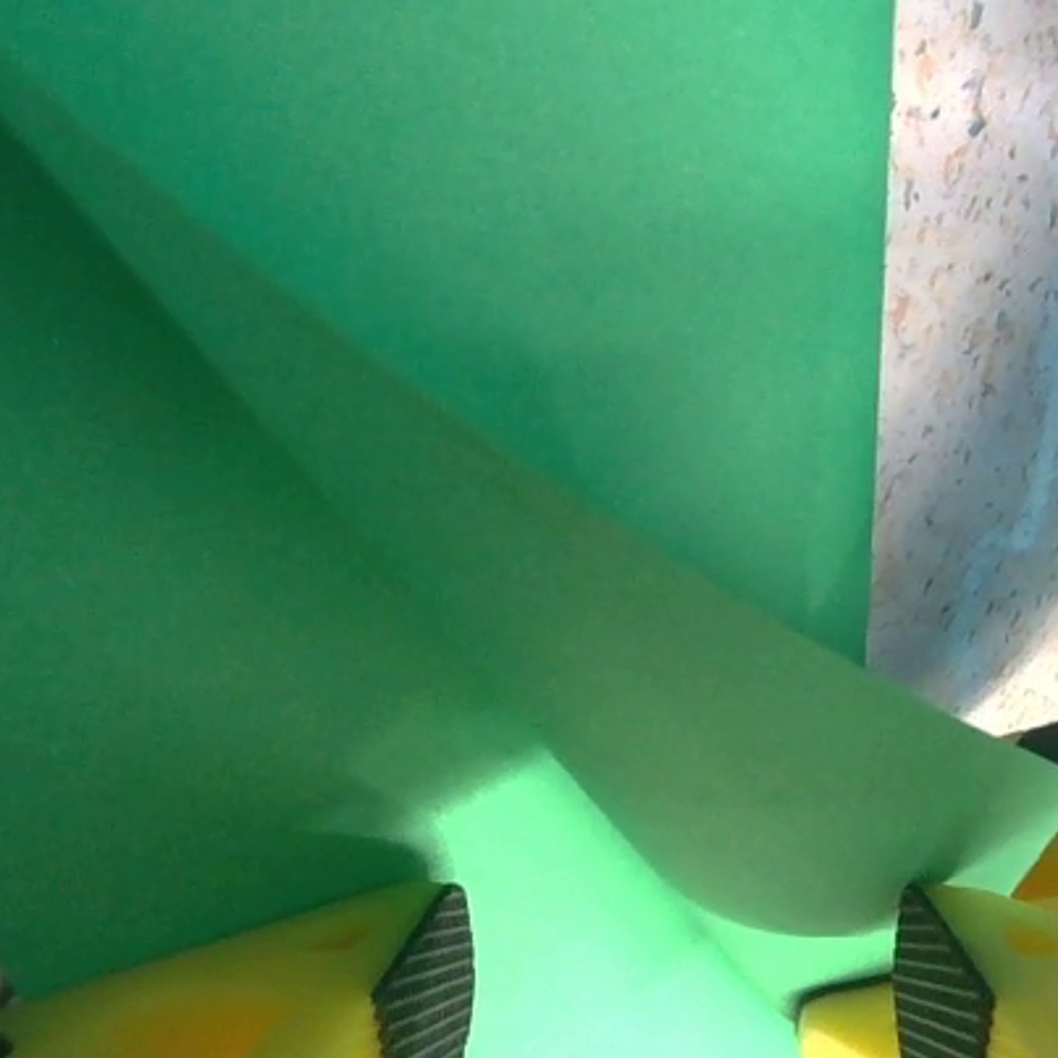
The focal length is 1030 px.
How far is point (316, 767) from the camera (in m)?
0.079
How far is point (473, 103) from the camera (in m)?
0.069
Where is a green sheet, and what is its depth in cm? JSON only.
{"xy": [190, 665], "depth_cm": 6.8}
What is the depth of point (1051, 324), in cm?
14.6
